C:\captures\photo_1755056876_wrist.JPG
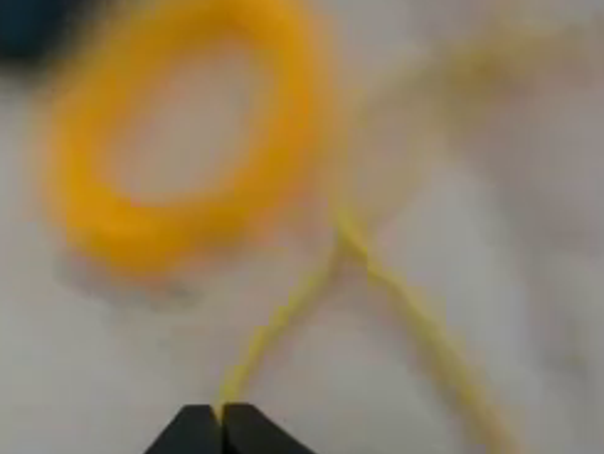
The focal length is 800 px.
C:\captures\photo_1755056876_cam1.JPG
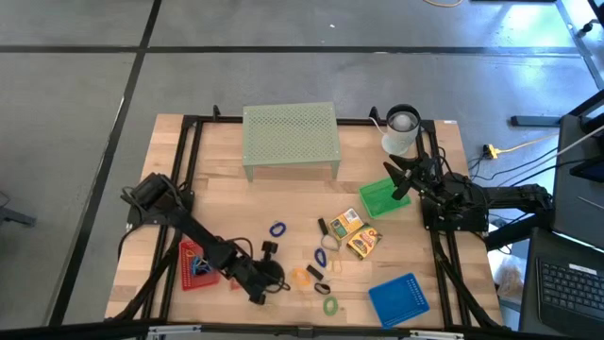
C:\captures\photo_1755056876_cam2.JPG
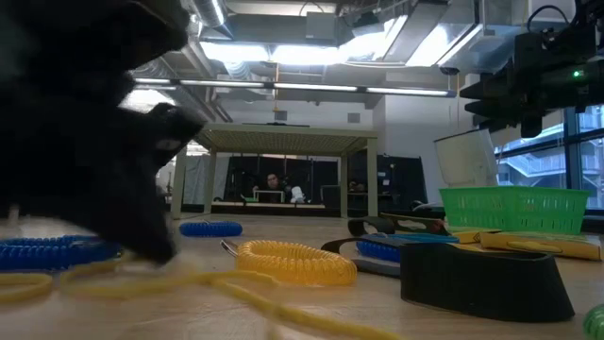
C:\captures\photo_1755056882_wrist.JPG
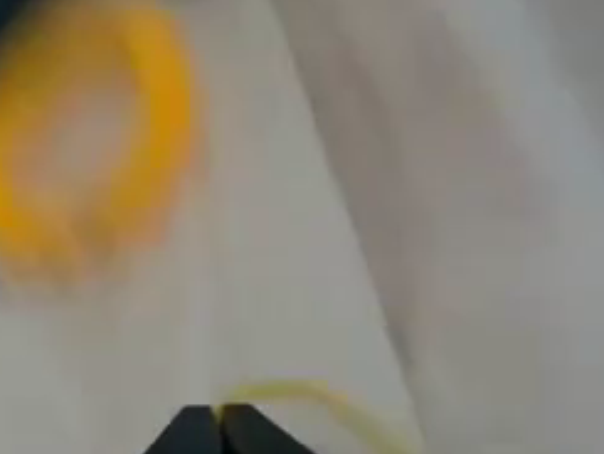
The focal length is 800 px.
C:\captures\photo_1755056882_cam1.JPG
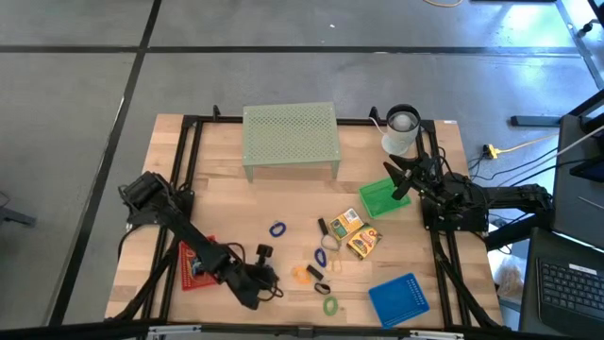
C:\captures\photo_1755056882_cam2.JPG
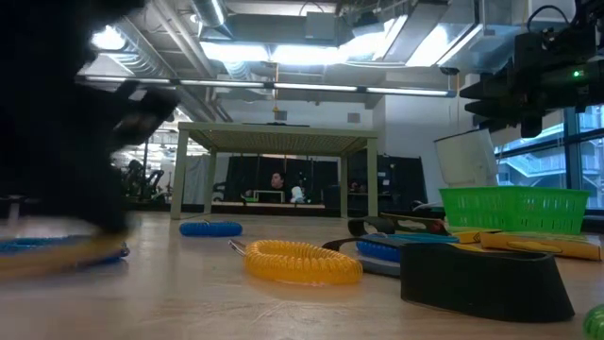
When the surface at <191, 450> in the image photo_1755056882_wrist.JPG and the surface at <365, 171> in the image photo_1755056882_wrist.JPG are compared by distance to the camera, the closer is the surface at <191, 450> in the image photo_1755056882_wrist.JPG.
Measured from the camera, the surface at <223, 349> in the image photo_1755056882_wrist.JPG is 0.14 m away.
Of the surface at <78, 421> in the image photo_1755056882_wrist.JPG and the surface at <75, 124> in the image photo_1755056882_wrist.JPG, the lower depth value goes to the surface at <78, 421> in the image photo_1755056882_wrist.JPG.
